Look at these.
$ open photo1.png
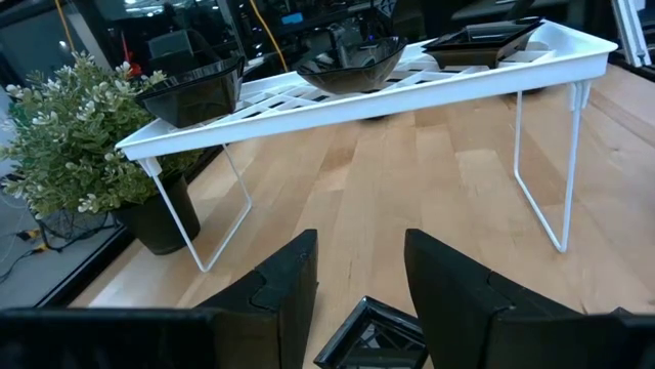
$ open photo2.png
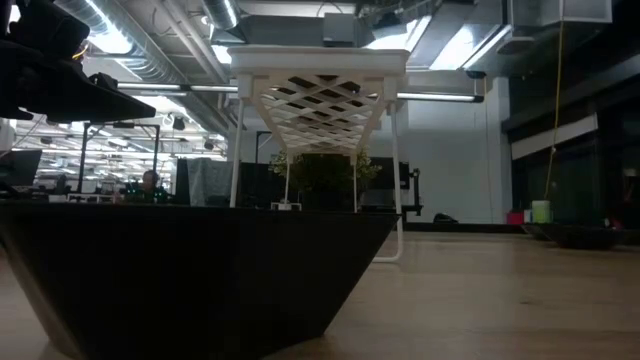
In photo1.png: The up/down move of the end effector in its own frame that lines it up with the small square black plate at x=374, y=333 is 120 millimetres down.
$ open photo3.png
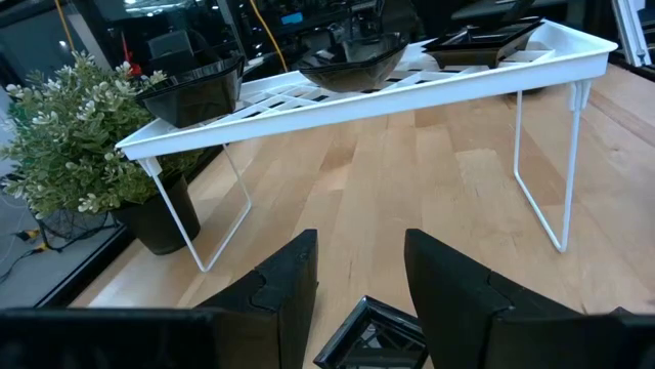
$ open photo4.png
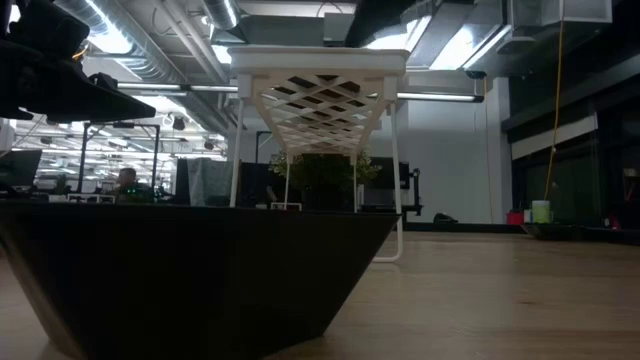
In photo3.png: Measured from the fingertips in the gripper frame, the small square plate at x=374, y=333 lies 21 millimetres to the right, 123 millimetres down and 90 millimetres forward.
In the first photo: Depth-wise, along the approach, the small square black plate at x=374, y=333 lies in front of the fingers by 87 millimetres.
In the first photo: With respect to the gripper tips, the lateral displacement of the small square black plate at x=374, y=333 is 20 millimetres to the right.
